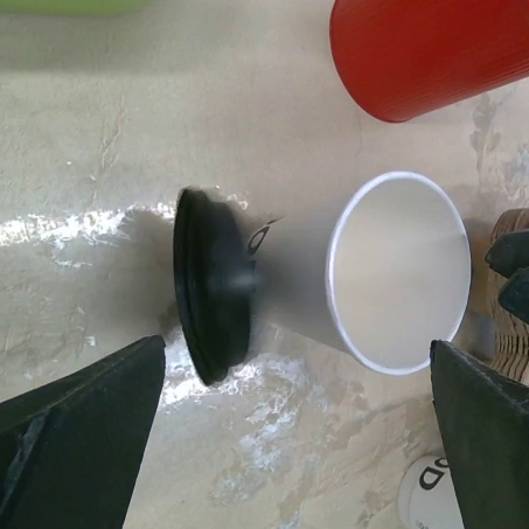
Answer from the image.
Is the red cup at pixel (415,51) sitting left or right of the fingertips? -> Right, I think.
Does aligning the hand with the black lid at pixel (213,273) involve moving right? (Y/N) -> N.
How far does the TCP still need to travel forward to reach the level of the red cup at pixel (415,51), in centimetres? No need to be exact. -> Approx. 19cm.
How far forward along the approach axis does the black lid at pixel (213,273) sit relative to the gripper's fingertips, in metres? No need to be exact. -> 0.03m more.
